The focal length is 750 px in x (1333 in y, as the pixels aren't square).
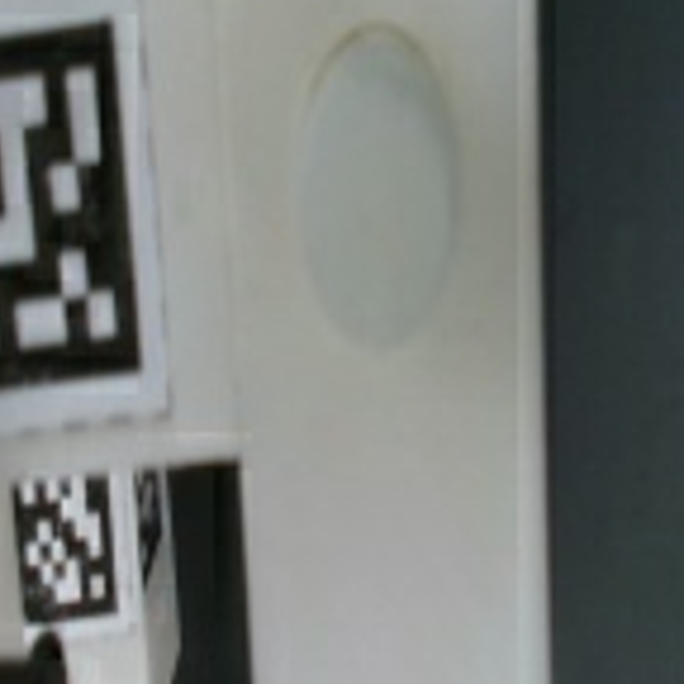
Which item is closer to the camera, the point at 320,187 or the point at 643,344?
the point at 320,187

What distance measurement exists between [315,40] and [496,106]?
0.67 inches

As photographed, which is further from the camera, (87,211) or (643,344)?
(643,344)

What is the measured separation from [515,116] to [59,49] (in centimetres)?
4.4

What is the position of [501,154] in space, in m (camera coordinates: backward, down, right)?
(-0.070, -0.010, 0.015)

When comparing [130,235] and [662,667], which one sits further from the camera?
[662,667]

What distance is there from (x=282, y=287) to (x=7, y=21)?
3.0 cm

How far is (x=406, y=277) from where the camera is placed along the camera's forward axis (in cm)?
7.0

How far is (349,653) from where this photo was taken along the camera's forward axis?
3.01 inches

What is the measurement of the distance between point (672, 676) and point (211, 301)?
153 mm

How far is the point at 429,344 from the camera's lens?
72 millimetres

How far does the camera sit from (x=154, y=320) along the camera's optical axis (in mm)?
75

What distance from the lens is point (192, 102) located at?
0.239 ft

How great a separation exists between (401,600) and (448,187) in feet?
0.078

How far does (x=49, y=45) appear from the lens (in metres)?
0.072

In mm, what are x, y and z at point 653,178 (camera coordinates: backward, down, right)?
(-171, -21, 70)

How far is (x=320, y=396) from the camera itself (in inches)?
2.87

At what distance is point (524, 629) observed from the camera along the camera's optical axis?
0.076m

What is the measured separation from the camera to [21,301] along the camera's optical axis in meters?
0.076

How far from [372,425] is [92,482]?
9.9cm

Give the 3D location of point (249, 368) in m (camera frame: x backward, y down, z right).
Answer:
(-0.073, 0.001, -0.009)
